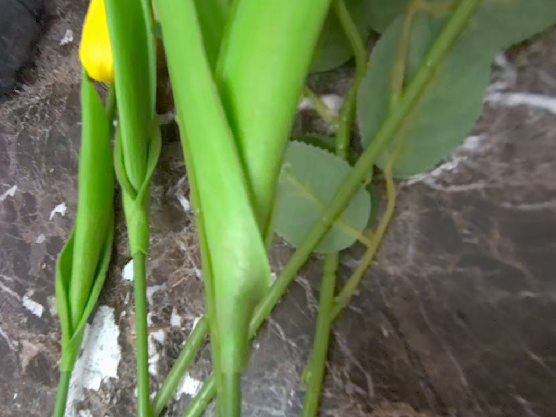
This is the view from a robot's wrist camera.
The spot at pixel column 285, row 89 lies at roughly 8 cm from the camera.
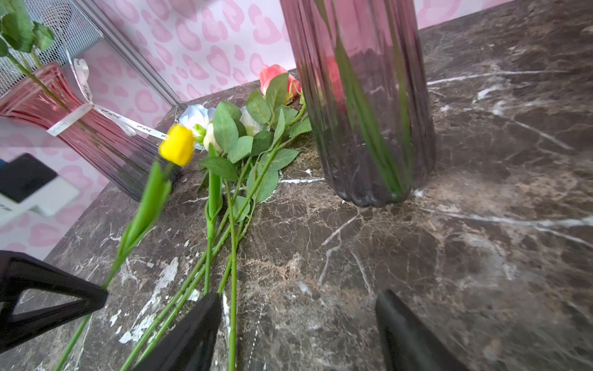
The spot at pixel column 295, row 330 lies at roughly 18 cm from the camera.
